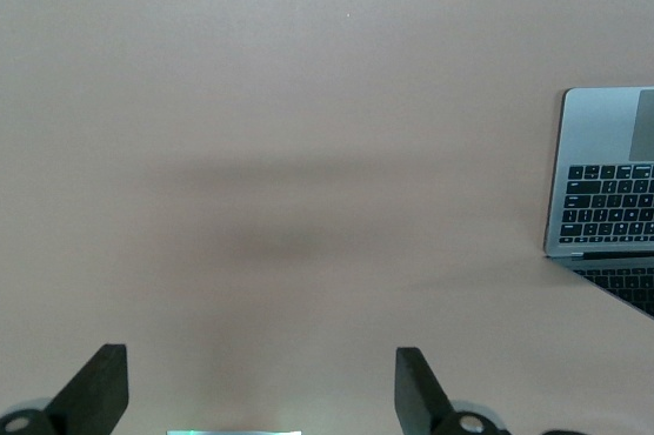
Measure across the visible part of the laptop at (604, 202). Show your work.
True size ≈ 22.5 cm
Edges: (604, 88), (604, 288)
Apparent size = 288 - 88 = 200 px
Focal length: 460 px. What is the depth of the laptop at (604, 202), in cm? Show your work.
Depth = focal length × true size / apparent size = 460 × 22.5 / 200 = 51.8 cm
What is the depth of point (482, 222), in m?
0.567
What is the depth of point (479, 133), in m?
0.537
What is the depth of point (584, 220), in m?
0.558
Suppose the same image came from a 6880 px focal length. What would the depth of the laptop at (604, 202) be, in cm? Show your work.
Depth = focal length × true size / apparent size = 6880 × 22.5 / 200 = 774.0 cm
